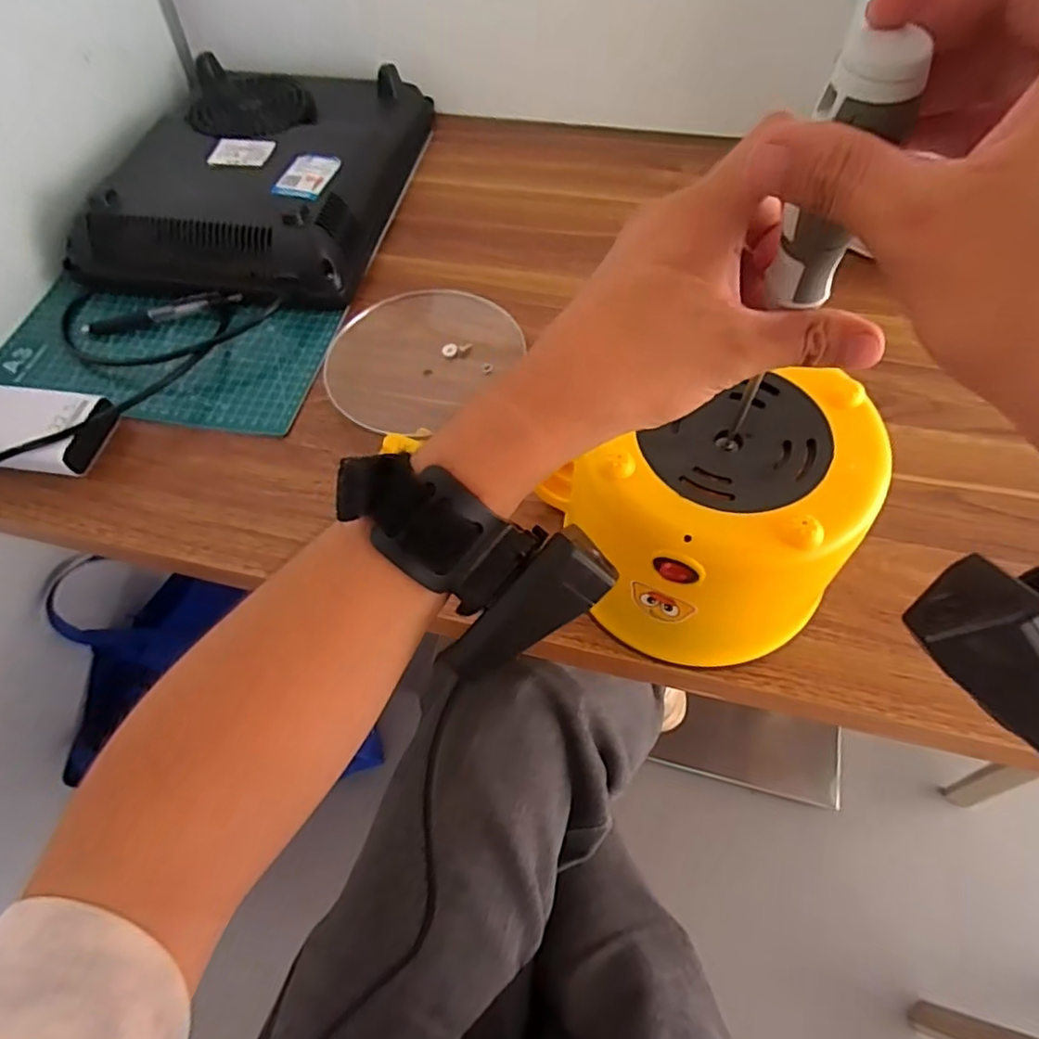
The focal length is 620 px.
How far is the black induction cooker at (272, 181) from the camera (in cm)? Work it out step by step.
Edge pixels: (88, 196), (404, 196)
True span ≈ 32.0 cm
Span in the image = 404 - 88 = 316 px
Depth = focal length × true span / span in the image = 620 × 32.0 / 316 = 62.8 cm
